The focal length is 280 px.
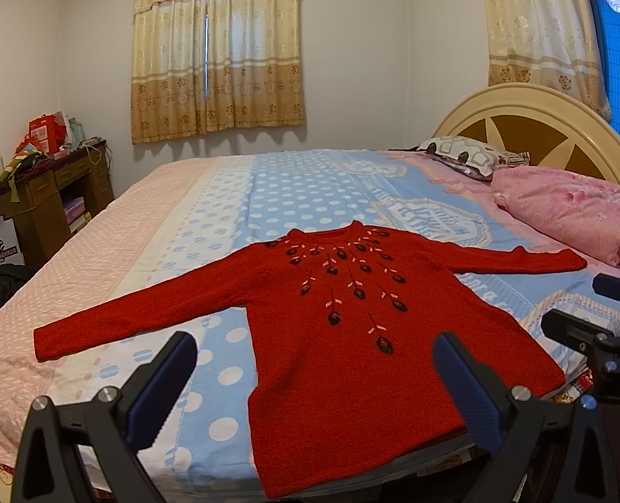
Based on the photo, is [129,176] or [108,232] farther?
[129,176]

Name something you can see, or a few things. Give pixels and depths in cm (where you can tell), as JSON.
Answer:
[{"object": "cream headboard", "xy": [547, 122]}, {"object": "red knitted sweater", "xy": [348, 344], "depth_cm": 32.1}, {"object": "bed", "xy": [302, 187], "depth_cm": 91.8}, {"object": "patterned pillow", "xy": [464, 157], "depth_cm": 114.1}, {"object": "folded pink quilt", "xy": [570, 214]}]

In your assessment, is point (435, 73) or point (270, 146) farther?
point (270, 146)

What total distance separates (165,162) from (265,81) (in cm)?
107.9

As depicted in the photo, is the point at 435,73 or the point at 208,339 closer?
the point at 208,339

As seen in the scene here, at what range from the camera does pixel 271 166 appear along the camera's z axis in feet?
3.886

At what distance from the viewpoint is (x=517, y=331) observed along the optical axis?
29.5 cm

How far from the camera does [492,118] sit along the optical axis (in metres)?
1.213

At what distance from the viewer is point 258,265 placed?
1.635 feet

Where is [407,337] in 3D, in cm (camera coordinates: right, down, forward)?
(12.1, 10.7, 32.5)

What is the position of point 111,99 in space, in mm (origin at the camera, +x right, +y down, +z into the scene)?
(-1728, -1324, 1724)

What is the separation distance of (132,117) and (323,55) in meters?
1.671

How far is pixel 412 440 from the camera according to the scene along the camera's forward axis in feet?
0.648

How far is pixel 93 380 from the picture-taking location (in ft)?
0.826

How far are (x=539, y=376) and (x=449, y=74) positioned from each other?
2.019 m

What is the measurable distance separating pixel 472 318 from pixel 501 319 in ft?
0.144

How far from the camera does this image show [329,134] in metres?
2.249

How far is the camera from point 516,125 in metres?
1.052
